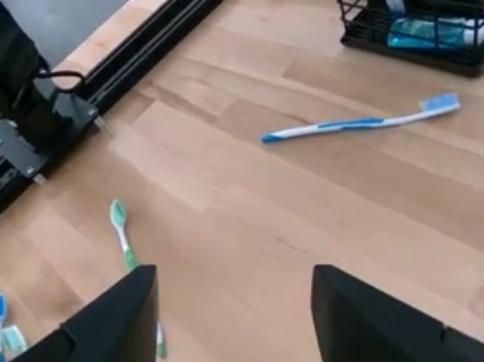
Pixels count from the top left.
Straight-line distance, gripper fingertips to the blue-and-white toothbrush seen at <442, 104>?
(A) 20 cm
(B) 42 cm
(B)
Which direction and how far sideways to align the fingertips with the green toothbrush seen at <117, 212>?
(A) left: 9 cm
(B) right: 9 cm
(A)
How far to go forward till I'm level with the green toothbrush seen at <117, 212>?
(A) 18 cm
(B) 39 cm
(B)
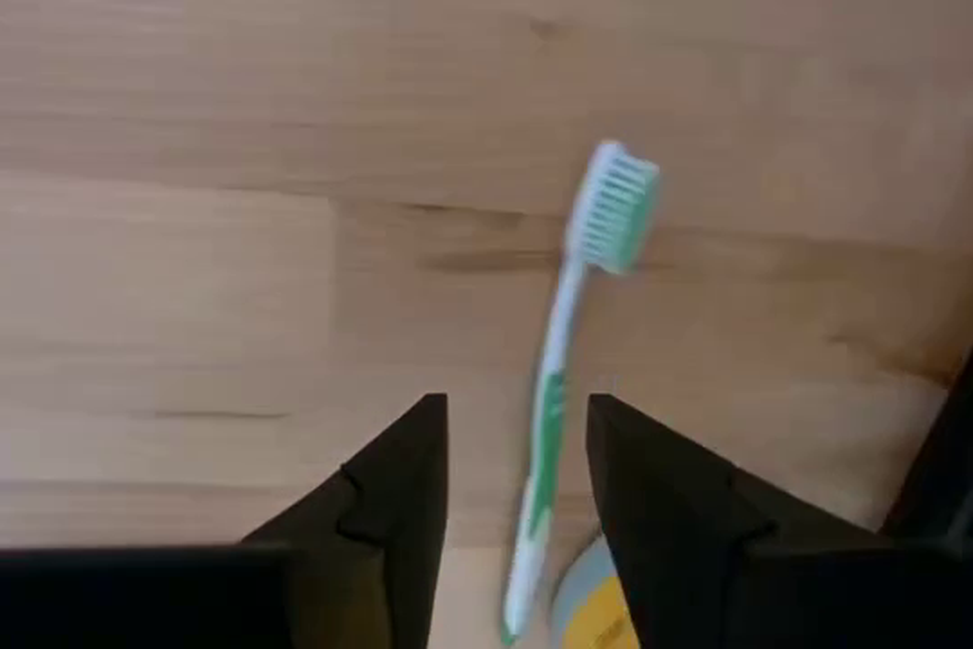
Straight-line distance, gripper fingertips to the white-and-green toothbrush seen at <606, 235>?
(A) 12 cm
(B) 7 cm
(B)
